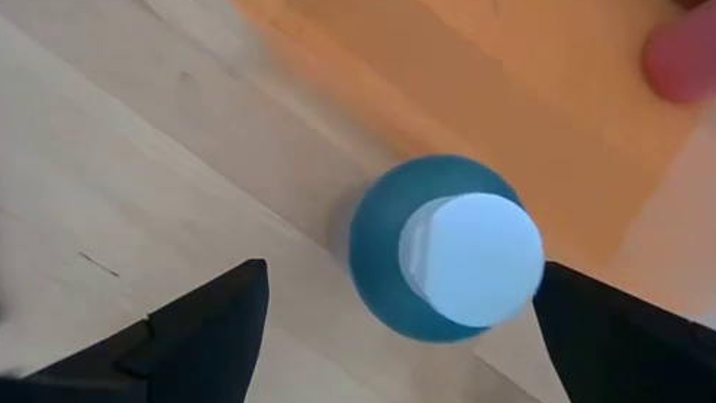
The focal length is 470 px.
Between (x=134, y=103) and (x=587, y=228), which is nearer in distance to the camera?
(x=134, y=103)

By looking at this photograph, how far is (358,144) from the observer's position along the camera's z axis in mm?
256

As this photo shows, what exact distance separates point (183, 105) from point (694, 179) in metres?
0.296

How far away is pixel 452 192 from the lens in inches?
4.39

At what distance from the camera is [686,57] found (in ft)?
0.806

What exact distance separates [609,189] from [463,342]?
12.3 cm

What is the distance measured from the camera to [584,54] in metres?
0.270

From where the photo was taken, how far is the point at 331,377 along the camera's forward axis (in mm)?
253

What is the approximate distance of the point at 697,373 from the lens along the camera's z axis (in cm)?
6.1

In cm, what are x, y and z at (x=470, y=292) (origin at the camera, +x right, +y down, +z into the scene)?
(2.2, 1.8, 9.4)

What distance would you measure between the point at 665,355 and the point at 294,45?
229 mm

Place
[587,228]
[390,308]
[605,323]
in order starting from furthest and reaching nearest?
[587,228], [390,308], [605,323]

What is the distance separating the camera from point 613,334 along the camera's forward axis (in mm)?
77

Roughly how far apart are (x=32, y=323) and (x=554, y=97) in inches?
11.98

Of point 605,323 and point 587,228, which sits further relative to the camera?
point 587,228

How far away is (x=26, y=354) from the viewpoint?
0.778 ft

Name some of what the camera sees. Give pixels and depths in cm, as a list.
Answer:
- orange tray (481, 74): 26.4 cm
- white cap (471, 258): 9.3 cm

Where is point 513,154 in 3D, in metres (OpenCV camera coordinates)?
(0.088, -0.027, 0.265)
